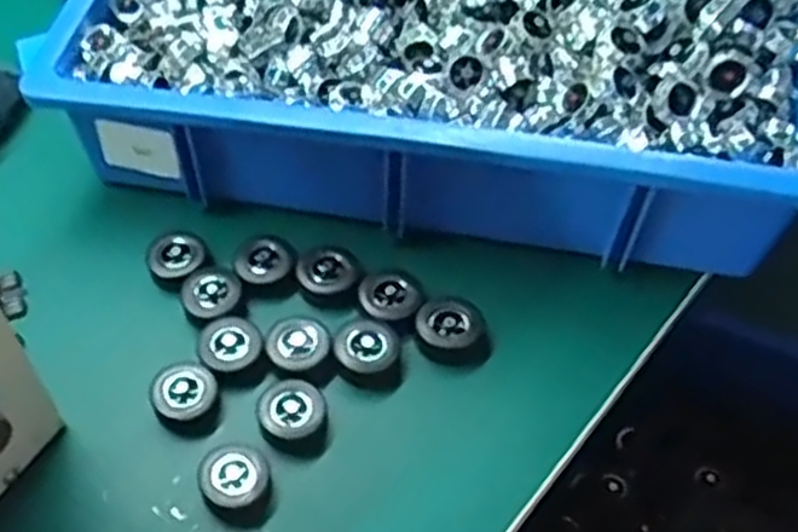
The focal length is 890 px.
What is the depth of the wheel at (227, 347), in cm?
51.5
